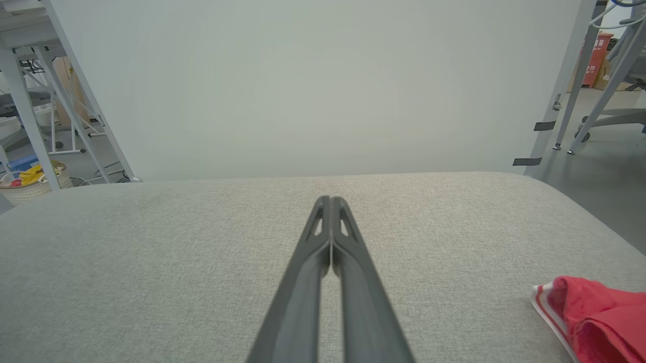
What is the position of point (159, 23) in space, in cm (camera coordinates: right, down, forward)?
(-37.5, -36.5, 55.4)

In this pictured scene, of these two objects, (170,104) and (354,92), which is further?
(170,104)

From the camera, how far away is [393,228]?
1.031 ft

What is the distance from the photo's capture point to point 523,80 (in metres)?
0.520

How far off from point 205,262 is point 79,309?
0.131 m

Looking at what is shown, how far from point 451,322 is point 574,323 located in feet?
0.293

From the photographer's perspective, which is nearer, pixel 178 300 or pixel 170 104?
pixel 178 300

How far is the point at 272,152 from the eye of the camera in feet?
2.272

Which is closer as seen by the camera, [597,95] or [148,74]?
[148,74]

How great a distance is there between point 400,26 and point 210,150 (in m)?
0.580

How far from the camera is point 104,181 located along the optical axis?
4.628 ft

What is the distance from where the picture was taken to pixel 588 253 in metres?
0.263

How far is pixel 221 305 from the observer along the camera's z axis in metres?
0.238

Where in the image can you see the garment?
(595,315)

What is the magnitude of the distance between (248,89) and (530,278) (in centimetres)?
62.8

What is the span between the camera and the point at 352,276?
70 millimetres

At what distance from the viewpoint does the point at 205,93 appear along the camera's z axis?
62.9 cm

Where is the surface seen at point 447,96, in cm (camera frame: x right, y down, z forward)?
(28.6, -19.4, 55.9)
